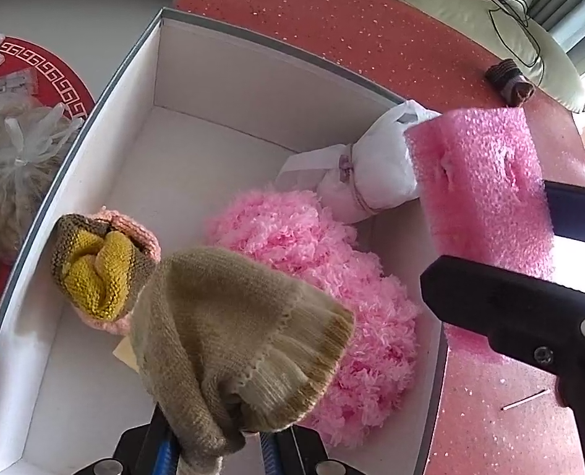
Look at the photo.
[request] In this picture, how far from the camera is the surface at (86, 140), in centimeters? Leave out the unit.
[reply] 15.7
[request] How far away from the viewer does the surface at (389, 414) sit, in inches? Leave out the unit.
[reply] 7.4
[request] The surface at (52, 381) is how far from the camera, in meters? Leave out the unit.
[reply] 0.186
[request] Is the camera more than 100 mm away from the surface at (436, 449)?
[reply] yes
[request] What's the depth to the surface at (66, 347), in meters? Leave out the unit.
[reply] 0.196
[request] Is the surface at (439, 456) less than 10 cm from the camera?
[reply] no
